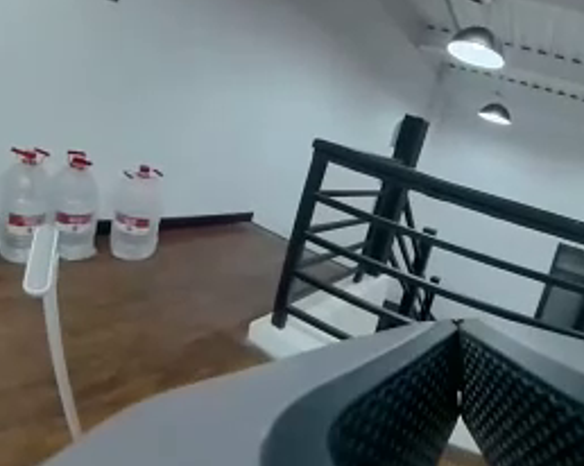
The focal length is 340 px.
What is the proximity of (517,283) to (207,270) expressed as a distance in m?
5.49

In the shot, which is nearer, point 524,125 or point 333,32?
point 333,32

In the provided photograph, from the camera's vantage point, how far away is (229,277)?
228.7 centimetres

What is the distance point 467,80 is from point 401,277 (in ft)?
18.60

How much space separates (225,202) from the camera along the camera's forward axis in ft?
9.99

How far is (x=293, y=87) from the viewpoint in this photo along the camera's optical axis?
298.9cm

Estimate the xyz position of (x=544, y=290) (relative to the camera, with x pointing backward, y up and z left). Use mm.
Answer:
(-5347, -1347, -4577)

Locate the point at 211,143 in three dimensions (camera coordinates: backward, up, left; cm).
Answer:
(-267.6, 64.3, 62.1)

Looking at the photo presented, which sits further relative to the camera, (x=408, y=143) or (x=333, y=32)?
(x=333, y=32)

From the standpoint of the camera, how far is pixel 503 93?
494.1 centimetres

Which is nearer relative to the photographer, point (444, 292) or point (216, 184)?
point (444, 292)

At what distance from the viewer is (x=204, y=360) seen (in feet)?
5.00

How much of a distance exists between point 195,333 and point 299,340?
0.47 meters

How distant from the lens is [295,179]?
3637 mm

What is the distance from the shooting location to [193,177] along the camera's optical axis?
2.70m

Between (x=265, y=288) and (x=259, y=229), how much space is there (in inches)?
42.10

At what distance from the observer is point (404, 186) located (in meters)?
1.26
